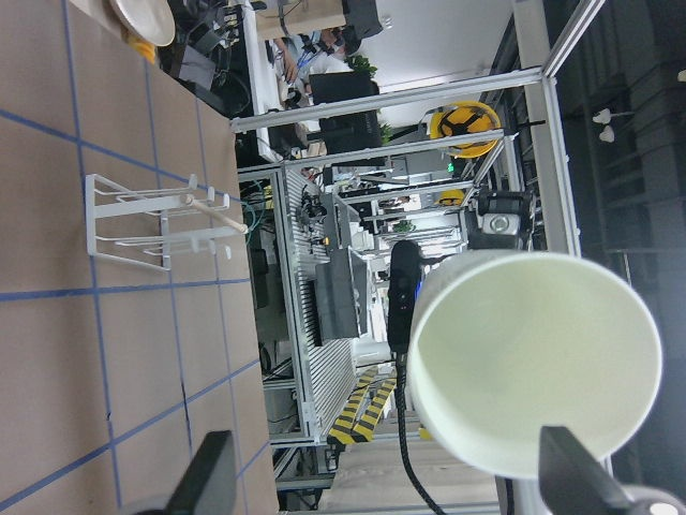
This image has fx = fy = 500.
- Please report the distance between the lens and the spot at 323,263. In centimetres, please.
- about 233.3 cm
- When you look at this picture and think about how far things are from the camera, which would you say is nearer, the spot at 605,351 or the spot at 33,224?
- the spot at 605,351
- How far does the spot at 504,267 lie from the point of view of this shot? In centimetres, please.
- about 27.0 cm
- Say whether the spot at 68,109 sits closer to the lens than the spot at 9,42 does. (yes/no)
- no
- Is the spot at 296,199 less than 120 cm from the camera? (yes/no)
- no
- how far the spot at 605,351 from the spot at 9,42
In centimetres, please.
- about 78.8 cm
